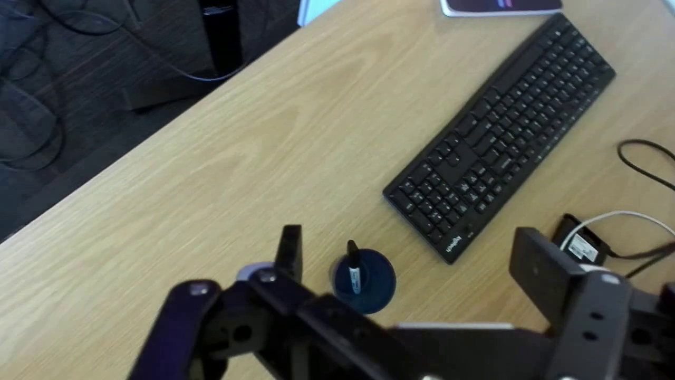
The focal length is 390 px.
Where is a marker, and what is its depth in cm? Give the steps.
Position in the image: (352, 249)
Opposite edges: (352, 240), (355, 294)
Span in pixels = √((355 - 352)² + (294 - 240)²) = 54 px
Physical span ≈ 6.7 cm
Depth = focal length × physical span / span in pixels = 390 × 6.7 / 54 = 48.4 cm
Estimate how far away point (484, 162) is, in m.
0.578
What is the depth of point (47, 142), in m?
1.131
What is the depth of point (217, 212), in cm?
50.2
